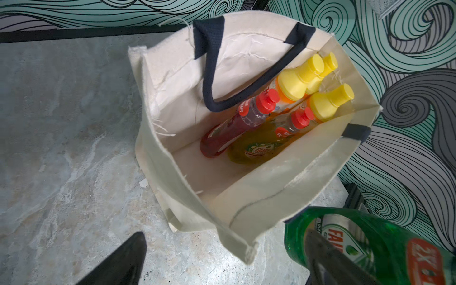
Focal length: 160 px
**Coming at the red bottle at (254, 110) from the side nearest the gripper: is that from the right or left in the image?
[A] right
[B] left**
B

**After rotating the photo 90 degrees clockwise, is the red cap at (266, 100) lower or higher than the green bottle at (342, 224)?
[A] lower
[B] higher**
B

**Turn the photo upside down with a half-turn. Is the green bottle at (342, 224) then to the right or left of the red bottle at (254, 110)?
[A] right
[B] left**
B

